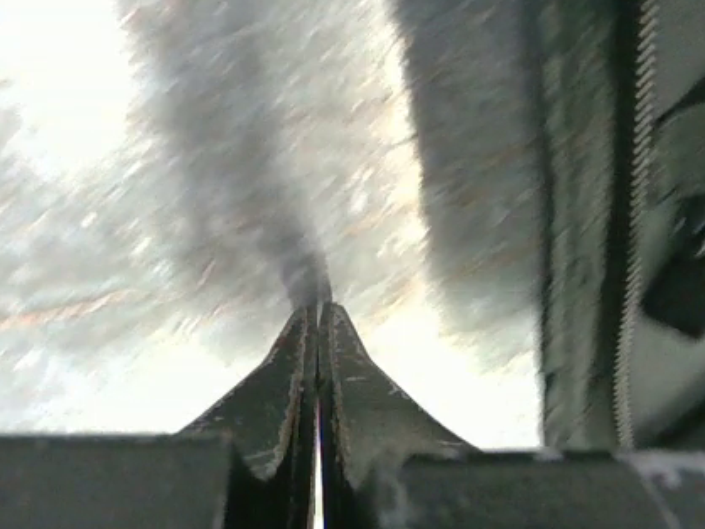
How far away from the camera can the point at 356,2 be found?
0.393 feet

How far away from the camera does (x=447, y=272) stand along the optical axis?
15.5cm

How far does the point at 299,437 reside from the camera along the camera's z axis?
8.5cm

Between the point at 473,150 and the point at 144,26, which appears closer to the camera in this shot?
the point at 144,26

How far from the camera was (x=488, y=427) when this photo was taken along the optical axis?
0.603ft

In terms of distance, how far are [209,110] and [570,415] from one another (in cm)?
12.7

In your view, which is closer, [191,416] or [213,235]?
[213,235]

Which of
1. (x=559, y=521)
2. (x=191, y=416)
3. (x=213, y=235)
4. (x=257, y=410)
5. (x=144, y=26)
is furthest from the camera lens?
(x=191, y=416)

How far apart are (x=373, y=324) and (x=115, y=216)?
64 mm

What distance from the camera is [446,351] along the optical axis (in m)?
0.167

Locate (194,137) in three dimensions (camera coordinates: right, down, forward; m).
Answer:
(-0.031, -0.025, 0.128)

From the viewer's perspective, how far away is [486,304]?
0.162 meters

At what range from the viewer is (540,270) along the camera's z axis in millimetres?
159

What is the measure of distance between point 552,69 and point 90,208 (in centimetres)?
9.7

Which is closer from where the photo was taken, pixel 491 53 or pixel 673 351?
pixel 491 53

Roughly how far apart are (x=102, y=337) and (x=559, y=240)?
0.352 ft

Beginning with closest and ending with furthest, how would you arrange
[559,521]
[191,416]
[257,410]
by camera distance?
[559,521] < [257,410] < [191,416]

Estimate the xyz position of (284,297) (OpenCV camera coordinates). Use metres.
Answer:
(-0.016, 0.007, 0.151)

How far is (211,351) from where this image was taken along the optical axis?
15.5 centimetres

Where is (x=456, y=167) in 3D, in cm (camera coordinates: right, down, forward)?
(2.2, -2.1, 14.1)

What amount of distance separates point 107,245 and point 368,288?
58 mm

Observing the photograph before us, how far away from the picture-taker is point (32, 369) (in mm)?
149

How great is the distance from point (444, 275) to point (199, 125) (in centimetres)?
6.5
